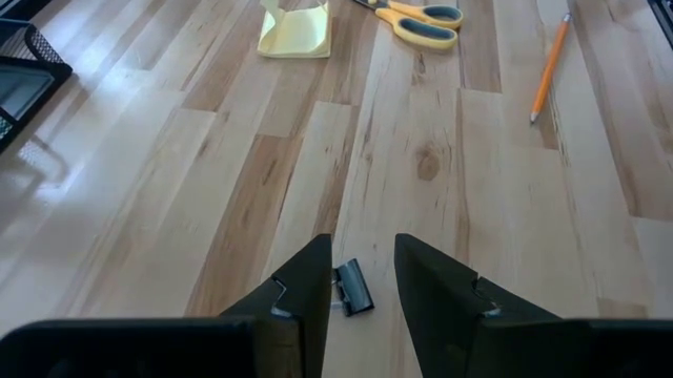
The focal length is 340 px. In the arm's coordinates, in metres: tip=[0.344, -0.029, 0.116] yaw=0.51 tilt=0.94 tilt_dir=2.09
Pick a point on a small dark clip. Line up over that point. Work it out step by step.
Small dark clip: at (353, 288)
Going straight down, the gripper lands at: (357, 335)
Gap right in the picture ≈ -0.001 m
Gap up in the picture ≈ 0.029 m
Picture right, in the arm's axes = (cos(yaw), sin(yaw)) = (cos(0.51), sin(0.51)) = (0.873, 0.488)
Picture up, in the arm's axes = (-sin(yaw), cos(yaw)) = (-0.488, 0.873)
Move = gap right × picture right + gap up × picture up = -0.001 × (0.873, 0.488) + 0.029 × (-0.488, 0.873) = (-0.015, 0.025) m
New position = tip + move = (0.344, -0.029) + (-0.015, 0.025) = (0.329, -0.004) m
Length of the move = √((-0.015)² + 0.025²) = 0.029 m
Lined up before the move (within 0.02 m)? 0.029 ≥ 0.02, so no
